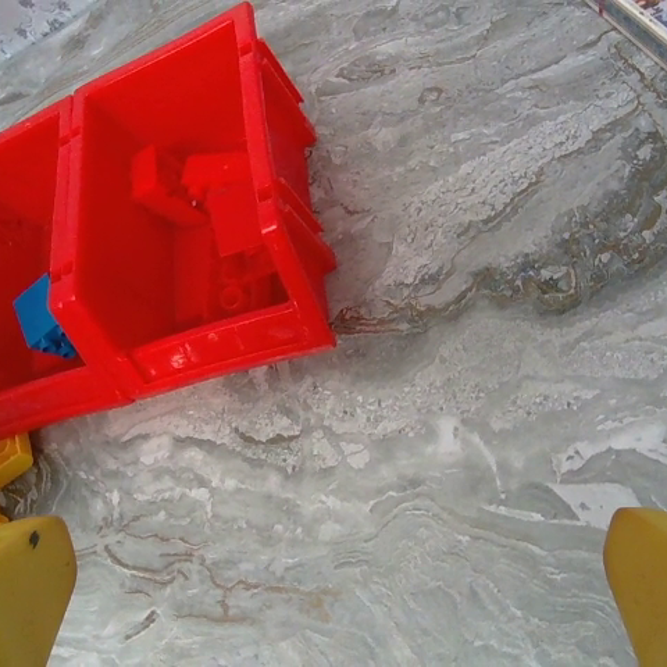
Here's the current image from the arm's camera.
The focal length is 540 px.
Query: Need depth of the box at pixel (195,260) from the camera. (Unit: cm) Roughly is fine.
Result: Maybe 34cm.
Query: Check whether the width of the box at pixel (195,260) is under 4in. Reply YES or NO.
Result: NO
